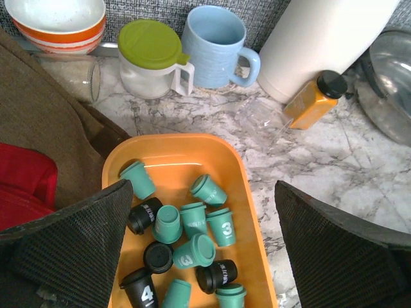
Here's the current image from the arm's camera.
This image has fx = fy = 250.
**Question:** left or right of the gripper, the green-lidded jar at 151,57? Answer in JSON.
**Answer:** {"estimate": "left"}

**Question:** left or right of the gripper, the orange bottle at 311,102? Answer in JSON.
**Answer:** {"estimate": "right"}

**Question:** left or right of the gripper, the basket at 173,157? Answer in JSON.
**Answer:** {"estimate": "left"}

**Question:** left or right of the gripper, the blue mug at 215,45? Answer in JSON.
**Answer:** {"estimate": "right"}

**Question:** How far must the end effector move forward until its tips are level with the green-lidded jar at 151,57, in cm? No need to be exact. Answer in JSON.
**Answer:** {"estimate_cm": 22}

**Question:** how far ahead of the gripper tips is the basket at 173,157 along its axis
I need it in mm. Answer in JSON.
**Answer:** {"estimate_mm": 135}

